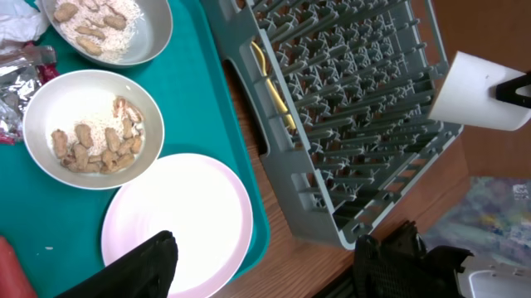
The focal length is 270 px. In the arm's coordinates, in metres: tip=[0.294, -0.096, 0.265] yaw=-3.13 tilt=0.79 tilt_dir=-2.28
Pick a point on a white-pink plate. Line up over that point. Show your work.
White-pink plate: pixel (185, 199)
Going straight down, the gripper lands at: (138, 197)
Error right in the picture: about 0.057 m
Error up in the picture: about -0.004 m
Picture right, in the arm's axes = (cos(yaw), sin(yaw)) = (cos(-3.13), sin(-3.13)) = (-1.000, -0.012)
Picture up, in the arm's axes = (-sin(yaw), cos(yaw)) = (0.012, -1.000)
Move = error right * picture right + error up * picture up = 0.057 * (-1.000, -0.012) + (-0.004) * (0.012, -1.000) = (-0.057, 0.003) m
Goal = tip + move = (0.294, -0.096) + (-0.057, 0.003) = (0.237, -0.093) m
Distance to move = sqrt((-0.057)^2 + 0.003^2) = 0.057 m
Already lined up (within 0.02 m)? 0.057 >= 0.02, so no
